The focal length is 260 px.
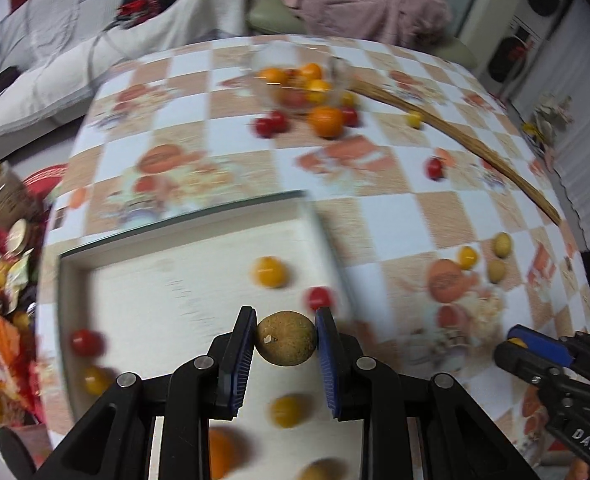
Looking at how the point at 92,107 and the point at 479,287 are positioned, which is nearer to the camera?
the point at 479,287

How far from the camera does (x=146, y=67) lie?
30.0 cm

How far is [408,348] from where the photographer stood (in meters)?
0.179

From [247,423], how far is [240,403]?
10.0 cm

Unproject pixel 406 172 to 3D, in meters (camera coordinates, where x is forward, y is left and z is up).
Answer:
(0.254, -0.120, 0.073)

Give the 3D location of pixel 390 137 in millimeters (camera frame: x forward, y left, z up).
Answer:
(275, -114, 122)

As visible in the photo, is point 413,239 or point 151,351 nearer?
point 151,351

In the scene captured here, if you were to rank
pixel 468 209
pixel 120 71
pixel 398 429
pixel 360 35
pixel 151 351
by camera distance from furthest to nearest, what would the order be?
pixel 360 35 > pixel 120 71 > pixel 468 209 > pixel 151 351 > pixel 398 429

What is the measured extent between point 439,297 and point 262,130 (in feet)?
0.756

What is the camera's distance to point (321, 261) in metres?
0.185

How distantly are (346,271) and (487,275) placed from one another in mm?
161

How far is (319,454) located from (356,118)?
32.0 centimetres

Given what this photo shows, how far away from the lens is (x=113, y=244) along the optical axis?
16.0 centimetres

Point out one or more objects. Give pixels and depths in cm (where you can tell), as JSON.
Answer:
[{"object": "glass bowl", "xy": [260, 62]}, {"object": "white tray", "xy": [183, 263], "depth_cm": 18.5}, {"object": "round brown longan", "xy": [286, 338], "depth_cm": 10.5}, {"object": "yellow tomato", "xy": [269, 272], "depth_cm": 17.1}]

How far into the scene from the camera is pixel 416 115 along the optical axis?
27.7cm

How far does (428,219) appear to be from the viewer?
9.11 inches

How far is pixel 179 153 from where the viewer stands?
0.233 m

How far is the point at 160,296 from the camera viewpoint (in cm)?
17.2
